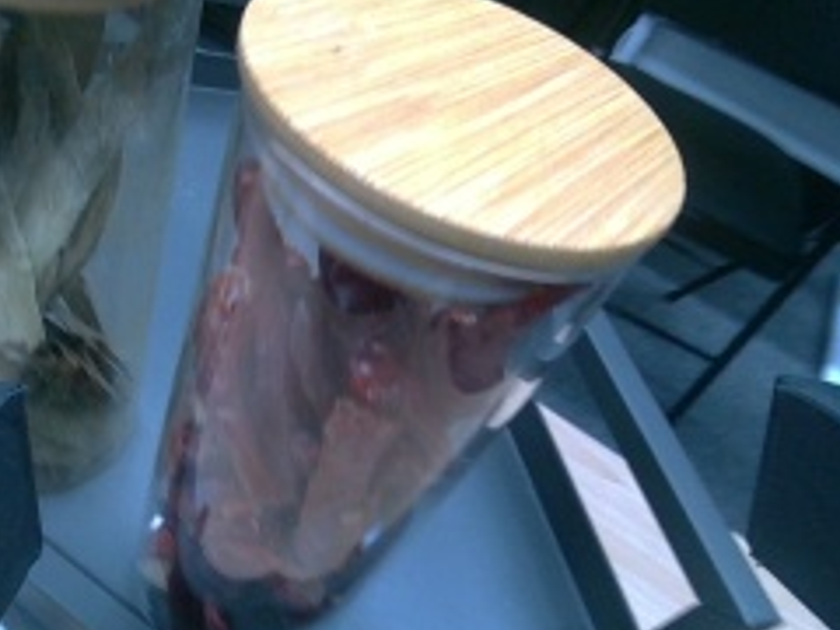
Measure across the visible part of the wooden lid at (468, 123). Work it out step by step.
Actual size ≈ 6.4 cm
Opposite edges: (246, 12), (665, 222)
Apparent size = √((665 - 246)² + (222 - 12)²) = 469 px
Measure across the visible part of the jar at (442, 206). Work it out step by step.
Actual size ≈ 10.3 cm
Opposite edges: (375, 558), (482, 1)
Apparent size = √((482 - 375)² + (558 - 1)²) = 567 px
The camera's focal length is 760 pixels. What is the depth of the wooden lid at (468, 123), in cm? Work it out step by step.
Distance = focal length · actual size / apparent size = 760 · 6.4 / 469 = 10.4 cm
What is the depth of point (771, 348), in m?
1.618
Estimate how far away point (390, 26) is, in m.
0.115
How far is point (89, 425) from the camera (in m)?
0.204
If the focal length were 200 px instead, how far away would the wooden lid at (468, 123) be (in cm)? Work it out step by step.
Distance = focal length · actual size / apparent size = 200 · 6.4 / 469 = 2.7 cm
